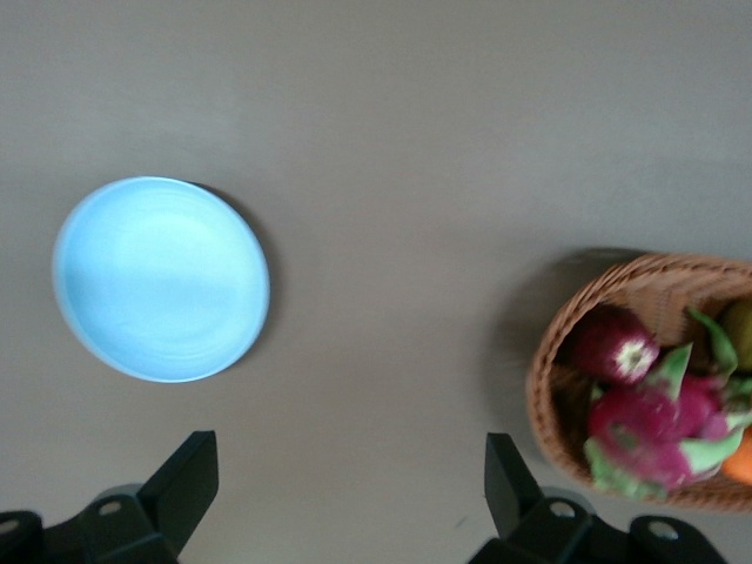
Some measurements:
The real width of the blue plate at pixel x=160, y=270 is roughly 20 cm.
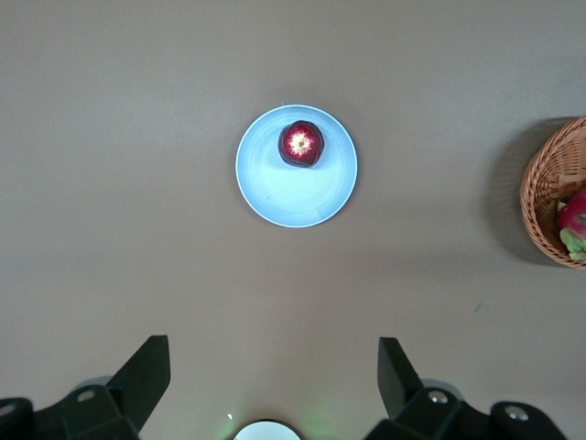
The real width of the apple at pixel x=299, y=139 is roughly 7 cm.
